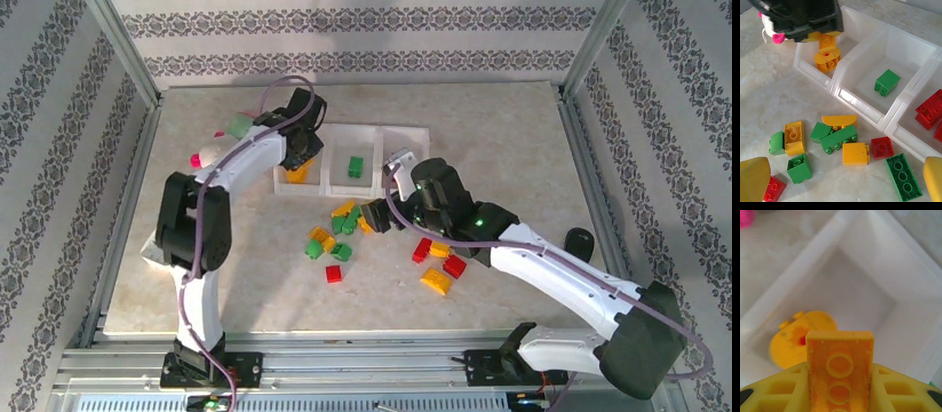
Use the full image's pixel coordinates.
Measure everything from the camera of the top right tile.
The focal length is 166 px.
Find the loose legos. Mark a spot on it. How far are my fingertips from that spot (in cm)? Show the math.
Where the fingertips would meet: at (847, 165), depth ≈ 9.3 cm
Loose legos: at (855, 153), depth ≈ 26.4 cm
Forward = object depth − fingertip depth = 26.4 − 9.3 = 17.1 cm
Right of the fingertips ≈ 1.5 cm
Down from the fingertips ≈ 4.6 cm
Straight-line distance = √(forward² + right² + down²) = √(17.1² + 1.5² + 4.6²) = 17.8 cm
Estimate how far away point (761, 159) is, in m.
0.09
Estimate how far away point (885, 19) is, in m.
0.47
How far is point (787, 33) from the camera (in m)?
0.23
